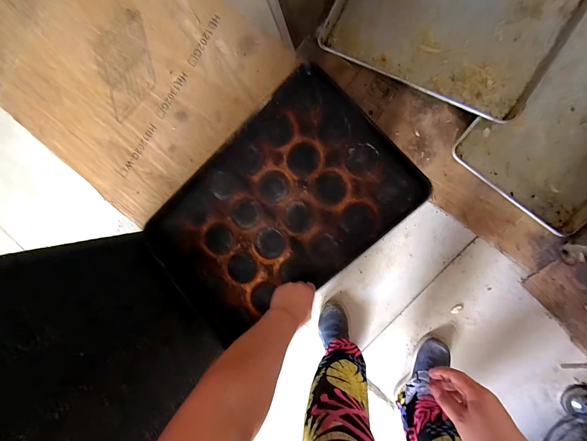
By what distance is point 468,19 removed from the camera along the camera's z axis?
0.76m

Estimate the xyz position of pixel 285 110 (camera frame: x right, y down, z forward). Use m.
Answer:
(-0.018, -0.250, 0.608)

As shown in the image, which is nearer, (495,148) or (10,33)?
(495,148)

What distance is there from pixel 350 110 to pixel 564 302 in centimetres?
86.9

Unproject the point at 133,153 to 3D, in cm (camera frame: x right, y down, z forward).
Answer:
(-61.1, -25.7, 101.8)

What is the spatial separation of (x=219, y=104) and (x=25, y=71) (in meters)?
0.87

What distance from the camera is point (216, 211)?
0.66 m

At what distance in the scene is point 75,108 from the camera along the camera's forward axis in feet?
3.52

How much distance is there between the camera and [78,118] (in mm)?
1080

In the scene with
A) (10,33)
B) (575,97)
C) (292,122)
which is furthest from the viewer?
(10,33)

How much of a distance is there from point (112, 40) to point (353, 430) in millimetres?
1419

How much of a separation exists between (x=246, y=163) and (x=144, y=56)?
28.47 inches

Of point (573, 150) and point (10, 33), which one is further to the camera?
point (10, 33)

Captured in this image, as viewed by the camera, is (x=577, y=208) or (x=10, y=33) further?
(x=10, y=33)

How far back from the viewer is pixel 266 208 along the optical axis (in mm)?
639

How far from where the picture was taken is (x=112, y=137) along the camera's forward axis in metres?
1.03

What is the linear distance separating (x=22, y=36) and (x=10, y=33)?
0.242 ft

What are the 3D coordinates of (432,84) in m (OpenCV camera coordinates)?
(0.403, -0.394, 0.776)

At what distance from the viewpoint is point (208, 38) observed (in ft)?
3.06

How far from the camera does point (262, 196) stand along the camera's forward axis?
2.104ft

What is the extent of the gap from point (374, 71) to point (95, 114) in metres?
1.07

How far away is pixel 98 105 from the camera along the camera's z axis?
1047 mm

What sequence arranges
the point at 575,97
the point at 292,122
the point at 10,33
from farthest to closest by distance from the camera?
the point at 10,33 → the point at 575,97 → the point at 292,122
